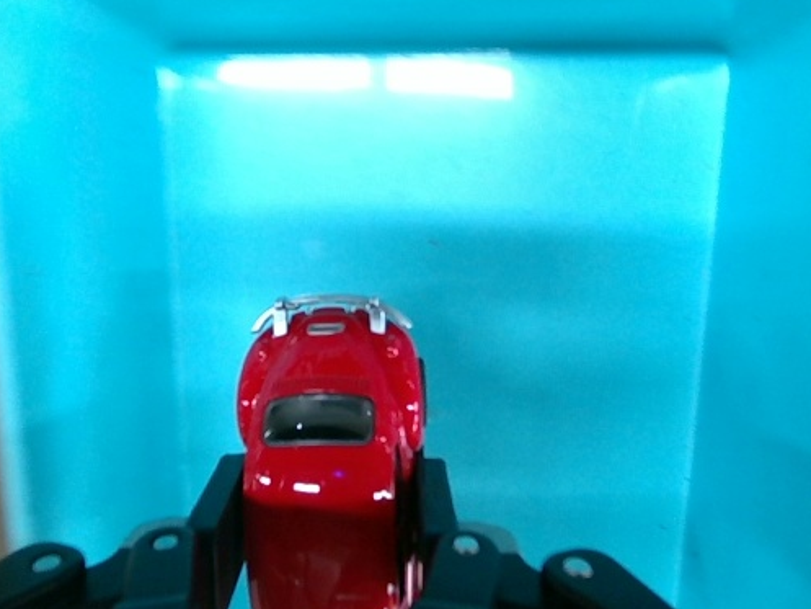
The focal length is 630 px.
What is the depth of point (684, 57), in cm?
23.1
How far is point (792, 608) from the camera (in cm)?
19.7
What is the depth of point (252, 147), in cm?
25.0
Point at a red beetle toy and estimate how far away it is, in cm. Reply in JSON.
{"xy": [327, 484], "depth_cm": 12.8}
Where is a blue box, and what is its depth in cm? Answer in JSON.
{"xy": [66, 247], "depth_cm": 19.2}
